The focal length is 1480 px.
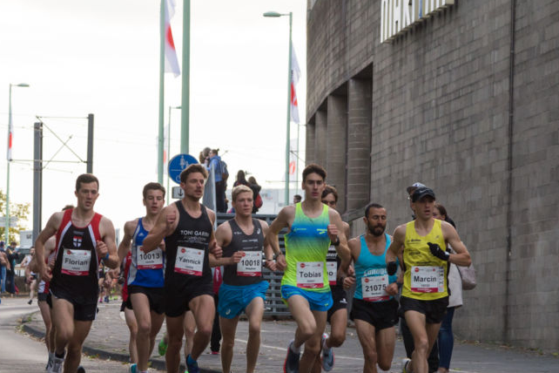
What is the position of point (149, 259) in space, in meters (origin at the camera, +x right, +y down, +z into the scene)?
(-1.12, 0.63, 12.71)

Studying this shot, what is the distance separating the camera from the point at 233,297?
12738 millimetres

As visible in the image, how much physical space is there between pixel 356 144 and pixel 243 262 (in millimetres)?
22430

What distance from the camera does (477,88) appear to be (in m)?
24.9

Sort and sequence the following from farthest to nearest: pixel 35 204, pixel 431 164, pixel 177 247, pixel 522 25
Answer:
1. pixel 35 204
2. pixel 431 164
3. pixel 522 25
4. pixel 177 247

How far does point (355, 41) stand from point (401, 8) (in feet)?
16.2

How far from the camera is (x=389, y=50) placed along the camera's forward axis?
99.7 feet

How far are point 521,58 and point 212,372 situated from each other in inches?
350

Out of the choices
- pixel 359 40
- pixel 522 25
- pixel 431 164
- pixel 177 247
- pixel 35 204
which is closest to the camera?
pixel 177 247

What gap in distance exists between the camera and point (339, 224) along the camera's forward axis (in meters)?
12.4

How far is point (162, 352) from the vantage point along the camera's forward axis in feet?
54.8

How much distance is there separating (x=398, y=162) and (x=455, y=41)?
4196mm

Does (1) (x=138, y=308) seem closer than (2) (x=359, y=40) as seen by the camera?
Yes

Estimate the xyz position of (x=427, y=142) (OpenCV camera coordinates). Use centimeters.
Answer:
(277, -82, 2753)

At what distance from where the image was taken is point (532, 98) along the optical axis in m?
22.6

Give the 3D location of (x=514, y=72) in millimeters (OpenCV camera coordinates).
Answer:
(3718, -1801, 23355)

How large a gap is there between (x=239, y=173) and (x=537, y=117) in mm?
5996

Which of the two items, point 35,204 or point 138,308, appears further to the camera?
point 35,204

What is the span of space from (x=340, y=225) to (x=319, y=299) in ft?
2.11

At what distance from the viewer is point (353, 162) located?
115 feet

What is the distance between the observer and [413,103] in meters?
28.5

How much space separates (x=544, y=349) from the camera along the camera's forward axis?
21767mm
